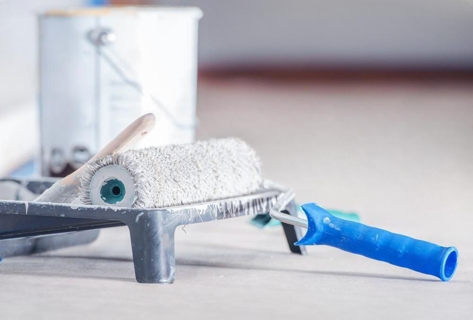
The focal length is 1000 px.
- Roughly how long would you say the tray leg at <153, 249> is?
(A) 1.3 cm
(B) 2.2 cm
(C) 6.3 cm
(D) 3.7 cm
- (C)
- Give your best guess for how wide the tray leg at <153, 249> is.
(A) 5.5 cm
(B) 3.7 cm
- (B)
- what's the real distance the tray leg at <153, 249> to the roller nap fabric at <183, 173>
(A) 4.7 cm
(B) 9.8 cm
- (B)
